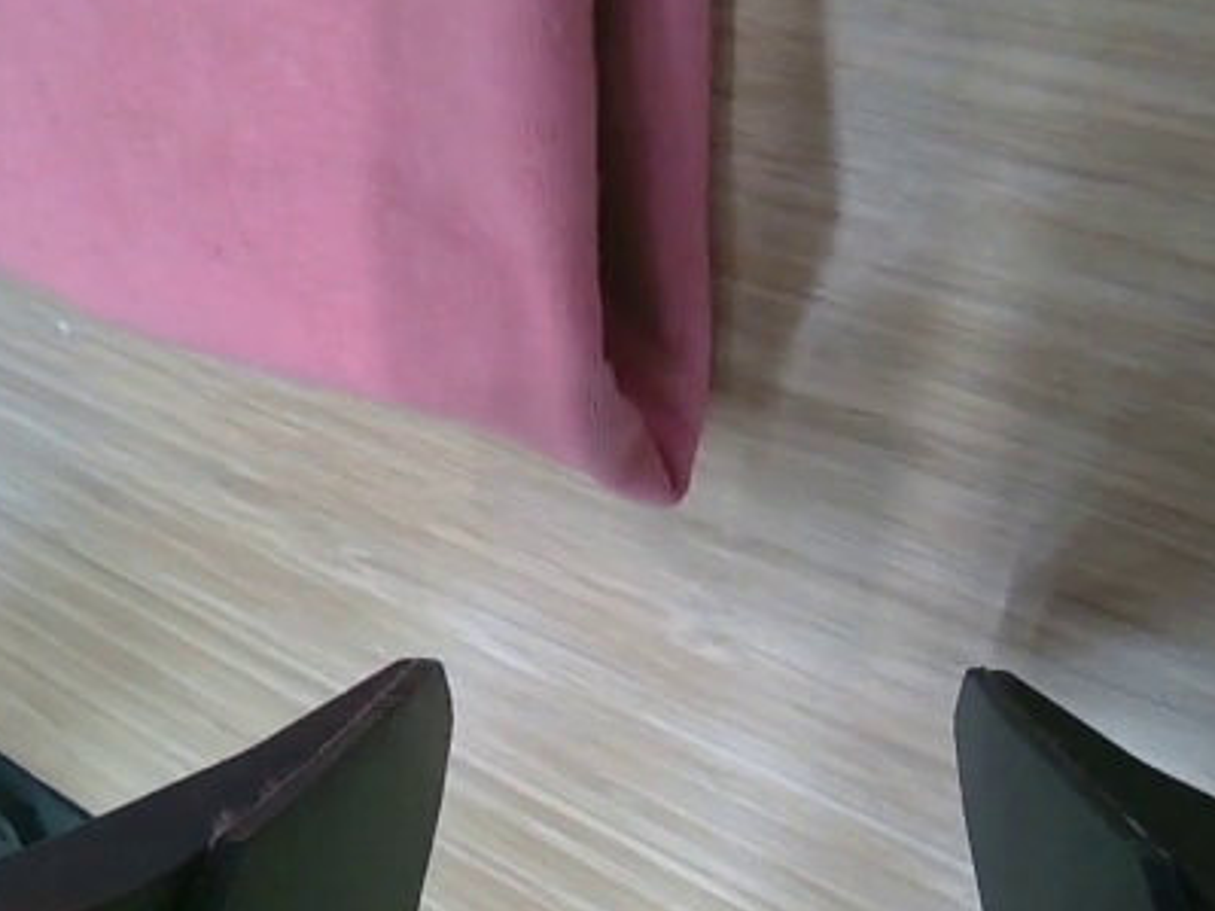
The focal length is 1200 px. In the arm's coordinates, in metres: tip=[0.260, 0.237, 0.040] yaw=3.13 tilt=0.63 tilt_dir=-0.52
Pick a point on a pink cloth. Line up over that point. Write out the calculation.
Pink cloth: pixel (330, 99)
Where the gripper would land: (800, 588)
Gap right in the image ≈ -0.055 m
Gap up in the image ≈ 0.063 m
Image right, in the arm's axes = (cos(yaw), sin(yaw)) = (cos(3.13), sin(3.13)) = (-1.000, 0.012)
Image up, in the arm's axes = (-sin(yaw), cos(yaw)) = (-0.012, -1.000)
Move = gap right × image right + gap up × image up = -0.055 × (-1.000, 0.012) + 0.063 × (-0.012, -1.000) = (0.054, -0.064) m
Target = tip + move = (0.260, 0.237) + (0.054, -0.064) = (0.314, 0.173) m
Length of the move = √(0.054² + (-0.064)²) = 0.084 m
Lined up already (within 0.02 m)? 0.084 ≥ 0.02, so no
